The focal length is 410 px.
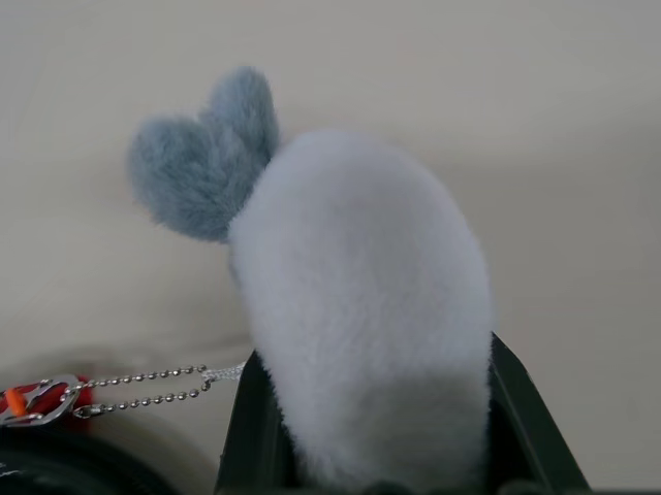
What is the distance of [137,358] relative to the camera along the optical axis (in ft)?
0.48

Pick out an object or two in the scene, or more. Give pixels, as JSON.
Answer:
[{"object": "silver bead chain", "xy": [157, 399]}]

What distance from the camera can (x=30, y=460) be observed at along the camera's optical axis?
0.12m

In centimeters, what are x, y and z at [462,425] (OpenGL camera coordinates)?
(2.1, -2.6, -6.1)

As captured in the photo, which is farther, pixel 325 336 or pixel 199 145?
pixel 199 145

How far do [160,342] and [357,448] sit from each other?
4.24 inches

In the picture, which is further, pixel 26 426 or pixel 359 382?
pixel 26 426

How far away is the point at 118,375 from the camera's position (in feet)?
0.48

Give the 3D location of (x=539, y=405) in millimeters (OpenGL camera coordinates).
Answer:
(34, -25, -63)

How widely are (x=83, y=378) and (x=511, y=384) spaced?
14.5 centimetres

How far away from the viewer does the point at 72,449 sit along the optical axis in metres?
0.13

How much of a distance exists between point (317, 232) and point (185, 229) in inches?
1.39

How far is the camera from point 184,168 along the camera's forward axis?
0.256 feet

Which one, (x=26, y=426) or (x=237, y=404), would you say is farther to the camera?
(x=26, y=426)

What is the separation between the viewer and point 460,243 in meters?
0.07

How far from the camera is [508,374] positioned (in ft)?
0.22

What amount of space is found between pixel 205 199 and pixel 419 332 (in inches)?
1.81

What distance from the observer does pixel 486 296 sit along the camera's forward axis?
0.219 feet
